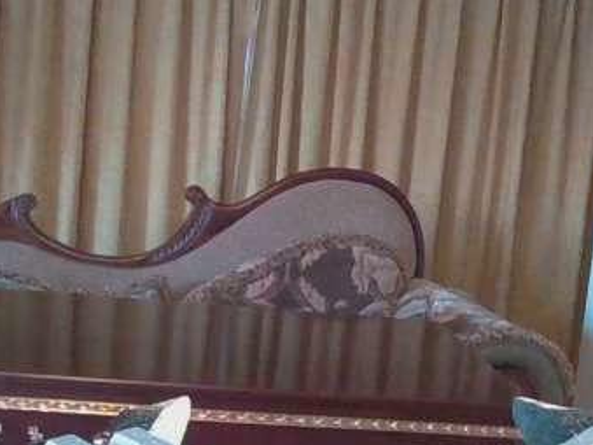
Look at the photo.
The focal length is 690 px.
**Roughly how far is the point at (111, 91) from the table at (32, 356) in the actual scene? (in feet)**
7.1 ft

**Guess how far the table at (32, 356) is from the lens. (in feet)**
2.7 ft

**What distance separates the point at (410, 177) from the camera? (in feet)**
9.7 ft

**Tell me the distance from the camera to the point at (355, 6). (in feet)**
9.5 ft

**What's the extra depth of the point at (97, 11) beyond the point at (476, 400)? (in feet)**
6.6 ft

